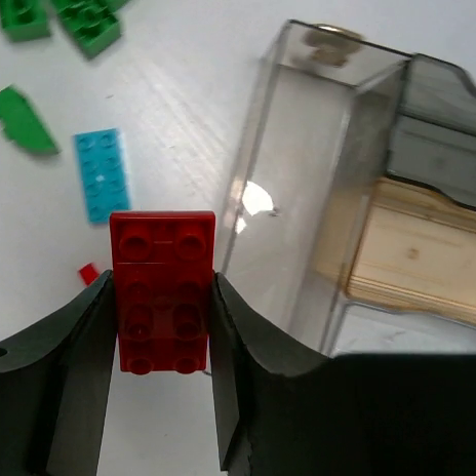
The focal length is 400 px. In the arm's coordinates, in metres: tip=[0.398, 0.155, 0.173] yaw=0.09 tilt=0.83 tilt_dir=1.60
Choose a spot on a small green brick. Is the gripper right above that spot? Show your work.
Small green brick: pixel (23, 16)
Spot straight below the gripper: (164, 280)
Offset right in the picture ≈ -0.094 m
Offset up in the picture ≈ 0.158 m
Picture right, in the arm's axes = (cos(yaw), sin(yaw)) = (cos(0.09), sin(0.09)) = (0.996, 0.090)
Picture up, in the arm's axes = (-sin(yaw), cos(yaw)) = (-0.090, 0.996)
Move = offset right · picture right + offset up · picture up = -0.094 · (0.996, 0.090) + 0.158 · (-0.090, 0.996) = (-0.108, 0.149) m
Goal = tip + move = (0.398, 0.155) + (-0.108, 0.149) = (0.290, 0.304) m
Distance to move = √((-0.108)² + 0.149²) = 0.184 m
Lined up (within 0.02 m)? 0.184 ≥ 0.02, so no
